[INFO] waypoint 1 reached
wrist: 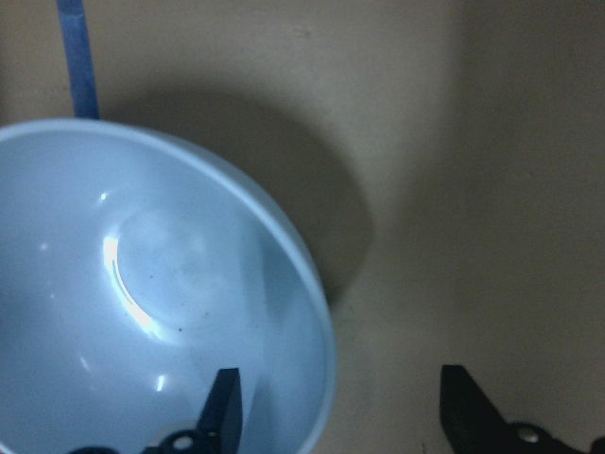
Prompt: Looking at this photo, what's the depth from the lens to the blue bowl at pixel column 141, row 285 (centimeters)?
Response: 19.4 centimeters.

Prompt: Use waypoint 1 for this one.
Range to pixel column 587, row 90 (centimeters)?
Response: It's roughly 14.6 centimeters from the lens.

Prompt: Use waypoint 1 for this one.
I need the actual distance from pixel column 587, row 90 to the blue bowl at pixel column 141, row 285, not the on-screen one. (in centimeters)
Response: That's roughly 18.7 centimeters.

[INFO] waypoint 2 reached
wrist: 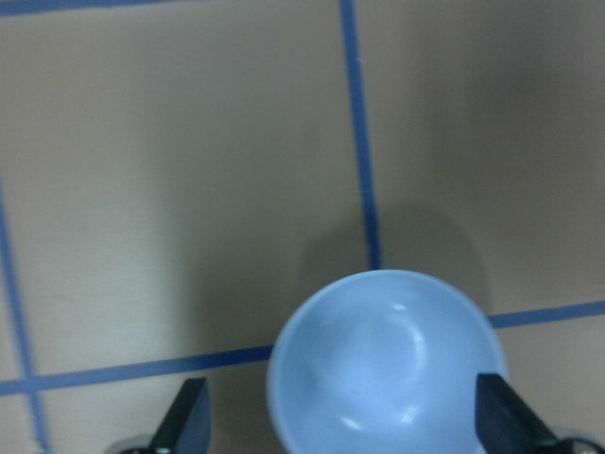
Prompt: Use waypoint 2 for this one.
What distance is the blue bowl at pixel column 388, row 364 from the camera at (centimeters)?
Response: I'd say 32.2 centimeters.

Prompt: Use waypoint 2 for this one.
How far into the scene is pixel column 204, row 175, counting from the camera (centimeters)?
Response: The depth is 32.0 centimeters.

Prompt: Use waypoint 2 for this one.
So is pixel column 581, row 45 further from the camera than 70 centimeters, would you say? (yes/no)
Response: no

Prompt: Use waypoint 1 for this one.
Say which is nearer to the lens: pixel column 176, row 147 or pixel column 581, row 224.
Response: Pixel column 176, row 147, by the look of it.

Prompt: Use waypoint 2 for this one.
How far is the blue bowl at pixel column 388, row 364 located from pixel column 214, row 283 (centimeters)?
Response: They're about 14.2 centimeters apart.

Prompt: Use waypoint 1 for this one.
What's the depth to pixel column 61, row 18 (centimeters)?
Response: About 15.8 centimeters from the camera.

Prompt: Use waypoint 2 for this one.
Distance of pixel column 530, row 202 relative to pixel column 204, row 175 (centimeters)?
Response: 24.3 centimeters

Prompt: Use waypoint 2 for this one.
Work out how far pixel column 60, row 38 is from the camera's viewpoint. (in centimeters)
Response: That's 29.9 centimeters.

